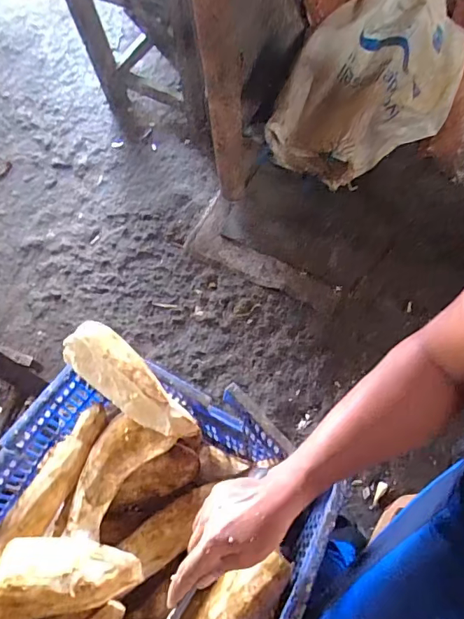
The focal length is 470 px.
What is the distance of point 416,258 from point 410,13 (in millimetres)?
644

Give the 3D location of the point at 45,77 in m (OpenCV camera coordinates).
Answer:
(-0.693, -0.862, 1.851)

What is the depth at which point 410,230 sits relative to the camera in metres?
1.42

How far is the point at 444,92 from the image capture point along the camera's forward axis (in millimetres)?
1350

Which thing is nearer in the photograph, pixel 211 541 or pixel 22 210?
pixel 211 541

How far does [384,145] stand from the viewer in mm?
1354

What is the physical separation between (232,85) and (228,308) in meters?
0.58

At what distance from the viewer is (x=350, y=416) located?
49.5 centimetres

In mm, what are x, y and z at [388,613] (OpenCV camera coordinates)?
(170, 331, 479)

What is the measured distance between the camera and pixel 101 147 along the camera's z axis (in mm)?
1735

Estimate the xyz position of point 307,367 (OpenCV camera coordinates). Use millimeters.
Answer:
(211, 164, 1277)

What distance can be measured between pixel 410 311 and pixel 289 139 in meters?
0.58

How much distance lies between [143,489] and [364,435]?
35.8 cm

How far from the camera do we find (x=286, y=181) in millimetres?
1471

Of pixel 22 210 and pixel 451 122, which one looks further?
pixel 22 210

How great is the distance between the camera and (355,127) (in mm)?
1193

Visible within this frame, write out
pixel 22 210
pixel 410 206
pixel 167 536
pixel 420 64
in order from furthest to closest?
pixel 22 210, pixel 410 206, pixel 420 64, pixel 167 536

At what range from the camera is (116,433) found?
64.4cm

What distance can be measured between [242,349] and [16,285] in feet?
2.43

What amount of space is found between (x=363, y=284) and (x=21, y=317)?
103.3 cm

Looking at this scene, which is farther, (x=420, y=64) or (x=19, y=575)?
(x=420, y=64)

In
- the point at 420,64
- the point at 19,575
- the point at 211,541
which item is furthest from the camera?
the point at 420,64

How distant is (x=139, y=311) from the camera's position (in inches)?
56.20
